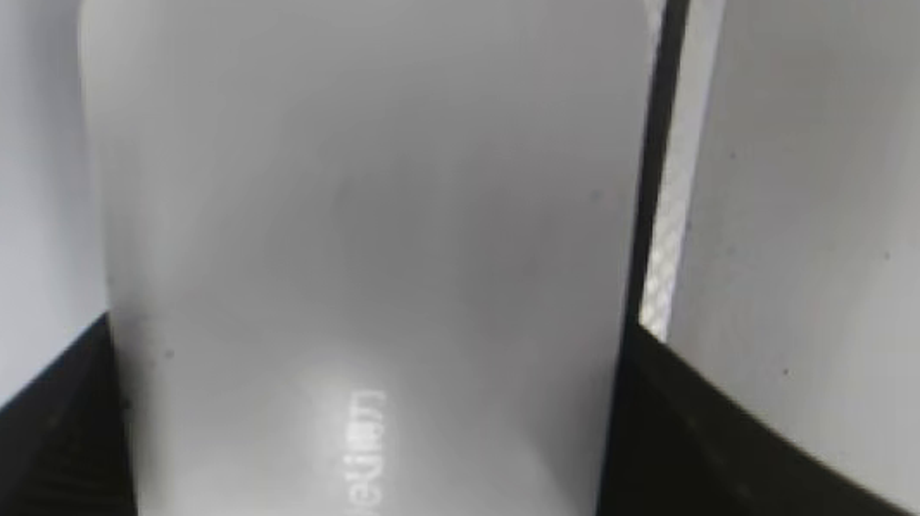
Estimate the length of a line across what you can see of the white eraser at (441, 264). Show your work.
True span ~ 6.0 cm
Edges: (107, 264), (627, 264)
Apparent span = 627 - 107 = 520 px
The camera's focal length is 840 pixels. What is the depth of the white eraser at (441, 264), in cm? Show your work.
Distance = focal length * true span / apparent span = 840 * 6.0 / 520 = 9.7 cm
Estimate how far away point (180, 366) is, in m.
0.102
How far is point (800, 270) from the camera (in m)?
0.150
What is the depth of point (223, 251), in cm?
9.7
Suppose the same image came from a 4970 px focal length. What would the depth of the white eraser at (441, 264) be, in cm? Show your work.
Distance = focal length * true span / apparent span = 4970 * 6.0 / 520 = 57.3 cm
